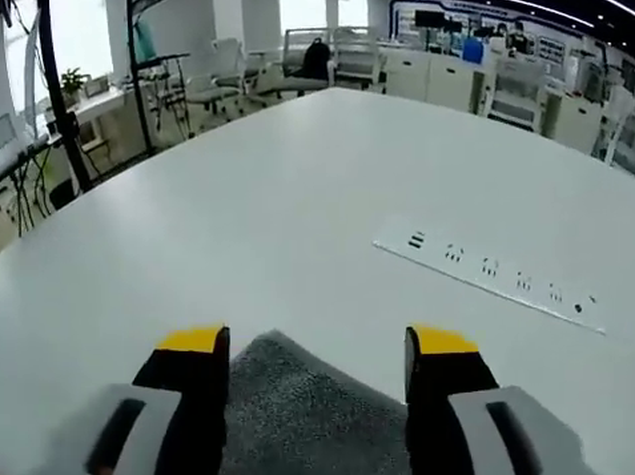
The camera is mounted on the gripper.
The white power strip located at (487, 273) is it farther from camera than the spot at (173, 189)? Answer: no
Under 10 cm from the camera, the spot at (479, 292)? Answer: no
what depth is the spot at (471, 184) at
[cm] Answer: 36.4 cm from the camera.
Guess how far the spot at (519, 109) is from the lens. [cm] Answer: I'd estimate 160.6 cm.
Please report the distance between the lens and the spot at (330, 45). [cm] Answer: 220.1 cm from the camera.
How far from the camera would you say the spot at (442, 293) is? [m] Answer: Close to 0.230 m.
